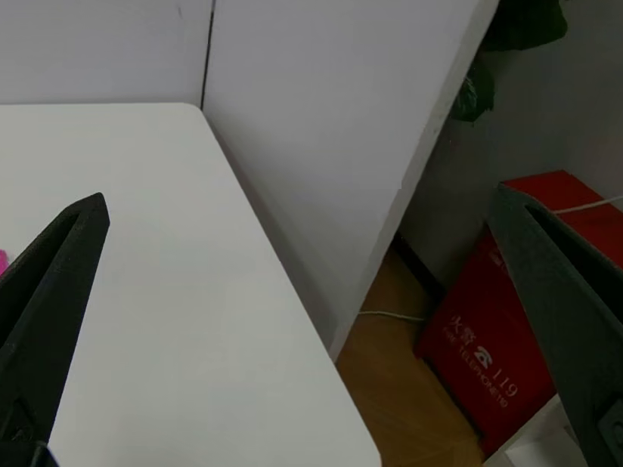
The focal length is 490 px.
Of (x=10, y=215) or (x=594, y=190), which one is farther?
(x=594, y=190)

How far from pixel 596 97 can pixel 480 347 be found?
59.9 centimetres

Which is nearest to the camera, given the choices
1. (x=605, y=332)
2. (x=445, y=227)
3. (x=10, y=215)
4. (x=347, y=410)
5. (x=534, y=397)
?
(x=605, y=332)

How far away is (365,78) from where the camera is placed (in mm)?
501

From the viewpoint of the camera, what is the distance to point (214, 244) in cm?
52.9

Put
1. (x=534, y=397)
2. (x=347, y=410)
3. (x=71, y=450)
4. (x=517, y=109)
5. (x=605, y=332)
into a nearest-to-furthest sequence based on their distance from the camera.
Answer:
(x=605, y=332), (x=71, y=450), (x=347, y=410), (x=534, y=397), (x=517, y=109)

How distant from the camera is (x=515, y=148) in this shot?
1.266 metres

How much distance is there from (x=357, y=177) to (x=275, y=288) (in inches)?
5.93

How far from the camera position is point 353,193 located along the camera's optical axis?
555 millimetres

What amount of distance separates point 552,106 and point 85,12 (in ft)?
3.316

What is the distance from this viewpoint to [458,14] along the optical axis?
16.14 inches

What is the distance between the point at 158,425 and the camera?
36.4cm

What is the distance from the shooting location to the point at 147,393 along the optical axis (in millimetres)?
381

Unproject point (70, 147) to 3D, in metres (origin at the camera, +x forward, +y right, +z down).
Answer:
(0.593, -0.305, -0.109)

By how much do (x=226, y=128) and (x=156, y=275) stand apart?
0.333 meters

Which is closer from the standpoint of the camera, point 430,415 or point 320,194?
point 320,194

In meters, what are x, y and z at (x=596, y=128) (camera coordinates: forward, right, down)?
(1.101, 0.597, -0.222)

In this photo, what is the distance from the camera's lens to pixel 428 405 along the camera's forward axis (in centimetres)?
128.6

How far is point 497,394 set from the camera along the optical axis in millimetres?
1184

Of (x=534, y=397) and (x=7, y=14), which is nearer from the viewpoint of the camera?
(x=7, y=14)

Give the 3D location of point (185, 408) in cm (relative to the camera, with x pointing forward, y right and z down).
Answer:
(38.0, -9.9, 13.8)

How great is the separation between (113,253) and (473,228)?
113.2 cm

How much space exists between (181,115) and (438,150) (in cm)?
95.0
